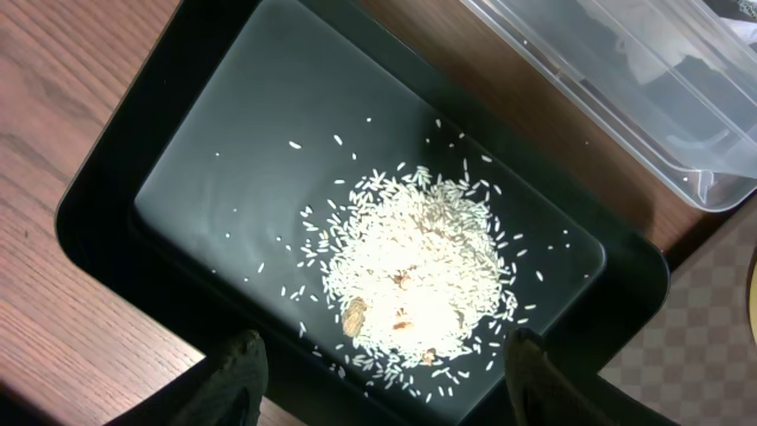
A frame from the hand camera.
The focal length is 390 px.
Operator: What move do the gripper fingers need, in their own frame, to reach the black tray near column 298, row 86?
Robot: Left: 46 mm / up: 42 mm / forward: 151 mm
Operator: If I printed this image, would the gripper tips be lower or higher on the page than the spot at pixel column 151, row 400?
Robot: Higher
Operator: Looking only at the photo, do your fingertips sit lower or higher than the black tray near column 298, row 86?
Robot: Lower
